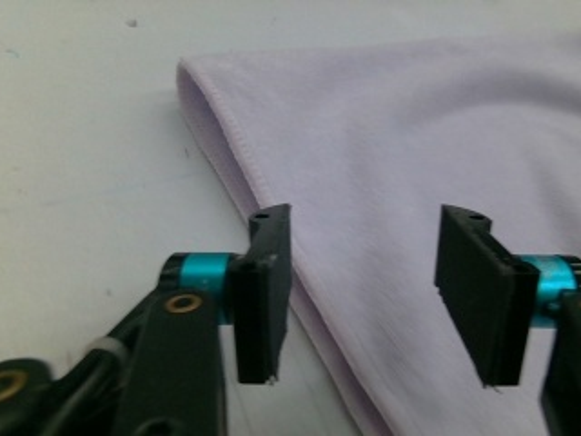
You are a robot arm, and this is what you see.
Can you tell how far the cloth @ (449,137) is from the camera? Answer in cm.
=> 20.5 cm.
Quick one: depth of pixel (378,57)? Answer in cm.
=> 22.1 cm.
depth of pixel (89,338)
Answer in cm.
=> 12.1 cm.
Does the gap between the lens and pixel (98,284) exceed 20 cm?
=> No.
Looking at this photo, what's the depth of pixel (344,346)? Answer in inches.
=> 5.1 in.
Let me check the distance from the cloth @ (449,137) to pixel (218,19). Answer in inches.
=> 6.0 in.
